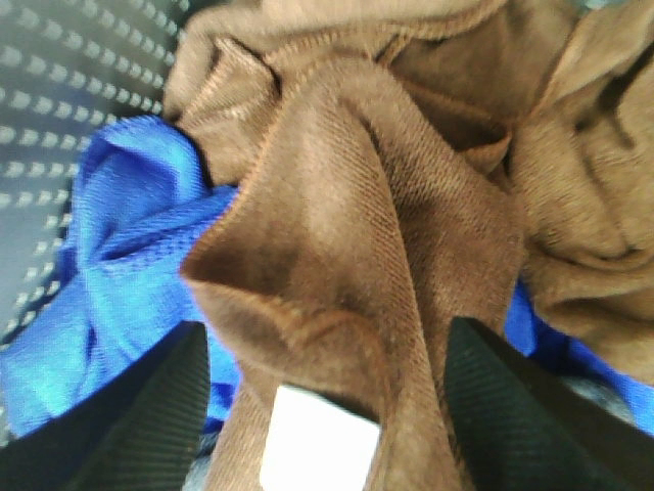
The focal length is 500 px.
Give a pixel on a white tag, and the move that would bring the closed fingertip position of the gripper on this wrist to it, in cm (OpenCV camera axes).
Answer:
(318,445), offset (-0.2, 2.6, 1.2)

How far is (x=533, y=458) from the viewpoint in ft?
0.253

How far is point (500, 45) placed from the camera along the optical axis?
178 mm

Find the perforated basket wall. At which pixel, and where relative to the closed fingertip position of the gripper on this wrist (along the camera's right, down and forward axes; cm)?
(61, 102), offset (-7.9, -6.8, 3.3)

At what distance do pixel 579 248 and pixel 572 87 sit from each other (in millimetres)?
53

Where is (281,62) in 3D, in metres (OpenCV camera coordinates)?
(-0.016, -0.060, 0.189)

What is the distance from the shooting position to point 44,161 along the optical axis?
15.9 centimetres

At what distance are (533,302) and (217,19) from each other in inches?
5.76

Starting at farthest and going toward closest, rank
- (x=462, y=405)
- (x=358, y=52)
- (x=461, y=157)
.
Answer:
(x=358, y=52)
(x=461, y=157)
(x=462, y=405)

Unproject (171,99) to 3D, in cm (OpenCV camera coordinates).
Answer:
(-6.1, -4.9, 20.0)

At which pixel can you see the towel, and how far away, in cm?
(388, 205), 14.6 cm

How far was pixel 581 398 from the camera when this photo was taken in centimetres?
8.4

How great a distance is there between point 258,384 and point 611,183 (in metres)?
0.134

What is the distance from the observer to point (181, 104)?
7.82 inches

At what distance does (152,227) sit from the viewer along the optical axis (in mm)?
176

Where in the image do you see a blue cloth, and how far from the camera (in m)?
(124, 277), 0.162 m

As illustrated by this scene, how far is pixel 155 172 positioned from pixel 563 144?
146mm

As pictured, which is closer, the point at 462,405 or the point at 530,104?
the point at 462,405

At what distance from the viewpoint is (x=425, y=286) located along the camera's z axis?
0.163 m

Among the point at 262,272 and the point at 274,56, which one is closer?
the point at 262,272

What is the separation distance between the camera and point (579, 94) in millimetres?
186
